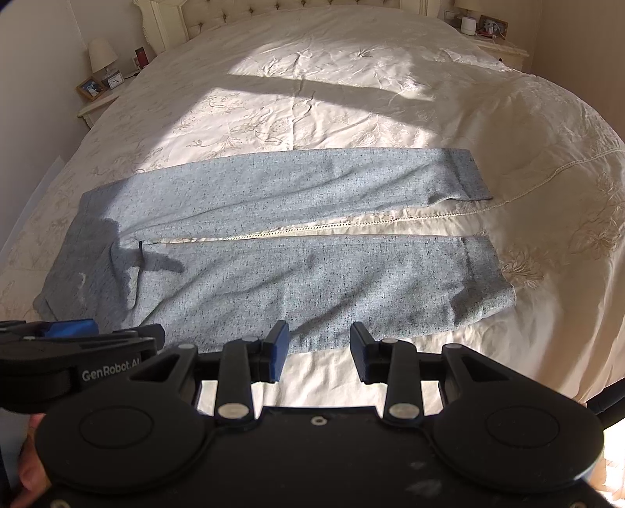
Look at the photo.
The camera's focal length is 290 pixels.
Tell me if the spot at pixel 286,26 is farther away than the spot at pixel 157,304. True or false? true
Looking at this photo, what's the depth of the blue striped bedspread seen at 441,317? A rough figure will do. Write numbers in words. can't see any blue striped bedspread
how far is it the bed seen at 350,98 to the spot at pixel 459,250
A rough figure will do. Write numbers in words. fifty-one centimetres
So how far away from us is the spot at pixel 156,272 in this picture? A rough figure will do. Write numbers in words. forty-three centimetres
